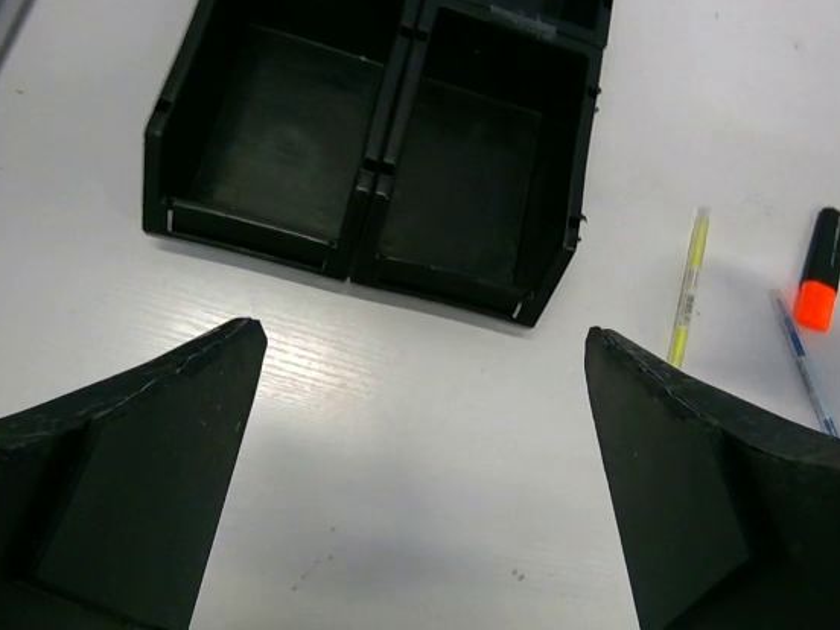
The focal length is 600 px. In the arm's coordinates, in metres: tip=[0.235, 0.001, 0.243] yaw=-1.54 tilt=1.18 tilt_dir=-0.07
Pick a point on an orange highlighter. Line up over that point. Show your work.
Orange highlighter: pixel (825, 257)
Where the gripper would land: (343, 400)
Offset right in the picture ≈ 0.364 m
Offset up in the picture ≈ 0.115 m
Picture right, in the arm's axes = (cos(yaw), sin(yaw)) = (cos(-1.54), sin(-1.54)) = (0.031, -1.000)
Picture up, in the arm's axes = (-sin(yaw), cos(yaw)) = (1.000, 0.031)
Move = offset right × picture right + offset up × picture up = 0.364 × (0.031, -1.000) + 0.115 × (1.000, 0.031) = (0.126, -0.360) m
Target = tip + move = (0.235, 0.001) + (0.126, -0.360) = (0.361, -0.359) m
Distance to move = √(0.126² + (-0.360)²) = 0.381 m
Lined up to begin with (within 0.02 m)? 0.381 ≥ 0.02, so no
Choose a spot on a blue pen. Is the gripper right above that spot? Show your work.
Blue pen: pixel (787, 324)
Where the gripper would land: (343, 400)
Offset right in the picture ≈ 0.330 m
Offset up in the picture ≈ 0.063 m
Picture right, in the arm's axes = (cos(yaw), sin(yaw)) = (cos(-1.54), sin(-1.54)) = (0.031, -1.000)
Picture up, in the arm's axes = (-sin(yaw), cos(yaw)) = (1.000, 0.031)
Move = offset right × picture right + offset up × picture up = 0.330 × (0.031, -1.000) + 0.063 × (1.000, 0.031) = (0.073, -0.328) m
Target = tip + move = (0.235, 0.001) + (0.073, -0.328) = (0.308, -0.327) m
Distance to move = √(0.073² + (-0.328)²) = 0.336 m
Lined up (within 0.02 m)? 0.336 ≥ 0.02, so no
